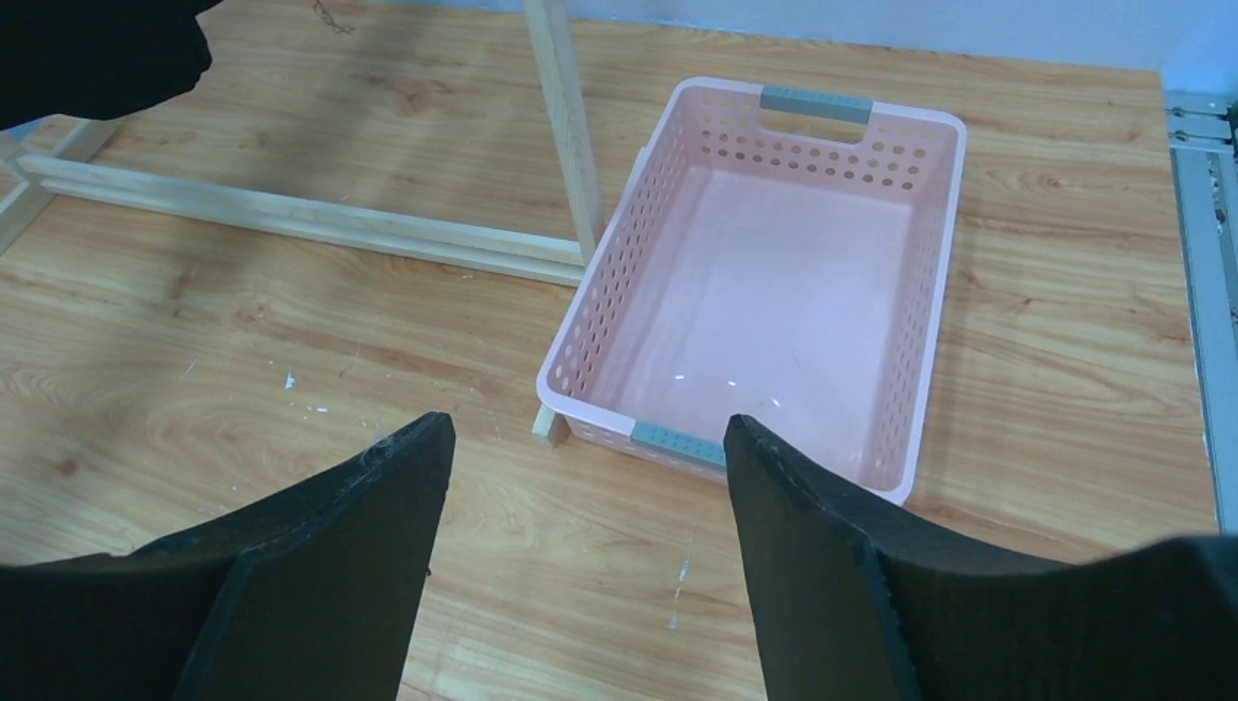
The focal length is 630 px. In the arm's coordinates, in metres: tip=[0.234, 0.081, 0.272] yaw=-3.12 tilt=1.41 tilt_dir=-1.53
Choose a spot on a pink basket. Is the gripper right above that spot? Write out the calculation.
Pink basket: at (754, 310)
Going straight down, the gripper lands at: (654, 606)
Gap right in the picture ≈ 0.080 m
Gap up in the picture ≈ 0.205 m
Picture right, in the arm's axes = (cos(yaw), sin(yaw)) = (cos(-3.12), sin(-3.12)) = (-1.000, -0.022)
Picture up, in the arm's axes = (-sin(yaw), cos(yaw)) = (0.022, -1.000)
Move = gap right * picture right + gap up * picture up = 0.080 * (-1.000, -0.022) + 0.205 * (0.022, -1.000) = (-0.075, -0.207) m
Goal = tip + move = (0.234, 0.081) + (-0.075, -0.207) = (0.159, -0.126) m
Length of the move = sqrt((-0.075)^2 + (-0.207)^2) = 0.220 m
Lined up (within 0.02 m)? 0.220 >= 0.02, so no
